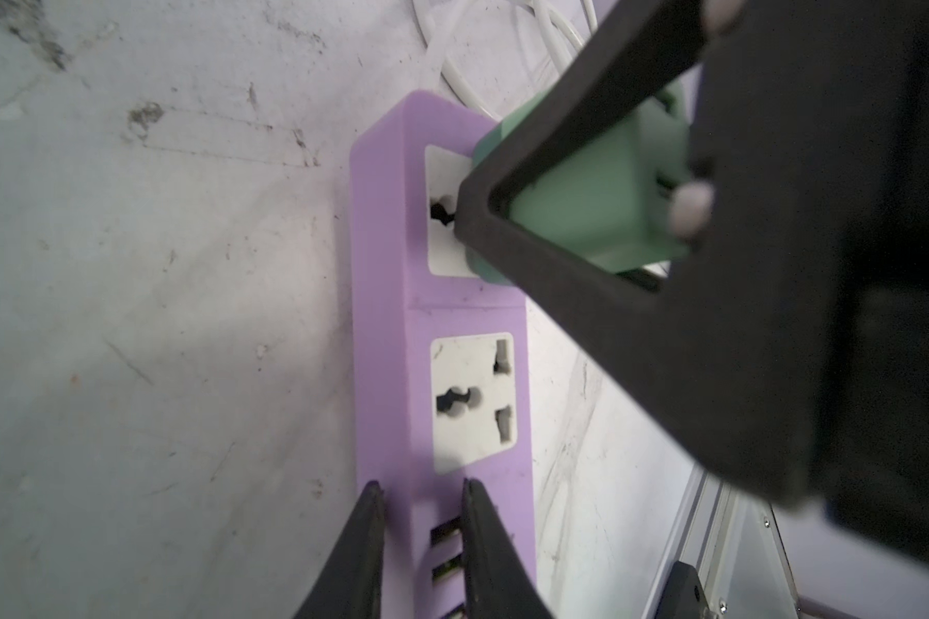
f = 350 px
Prompt: Tapping the green plug on its left side as the camera sees it: will that move the green plug away from the purple power strip?
Response: Yes.

Prompt: If you sort the green plug and the purple power strip by negative x ascending, which is at index 0, the purple power strip or the green plug?
Response: The green plug.

